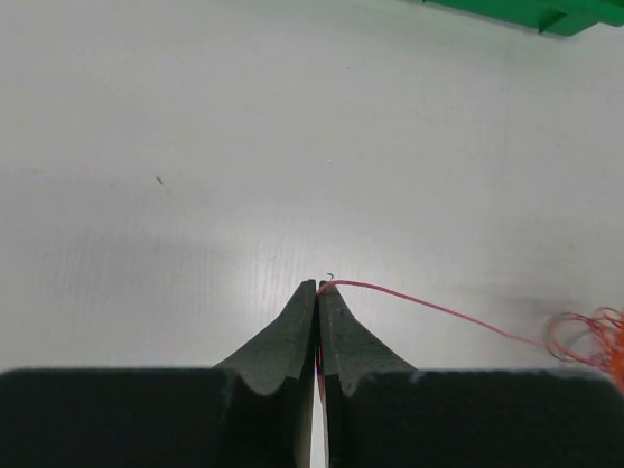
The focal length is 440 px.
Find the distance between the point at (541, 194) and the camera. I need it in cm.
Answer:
41.3cm
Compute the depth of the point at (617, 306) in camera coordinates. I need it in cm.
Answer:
42.7cm
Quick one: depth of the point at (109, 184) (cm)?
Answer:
32.3cm
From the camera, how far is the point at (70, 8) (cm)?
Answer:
32.4cm
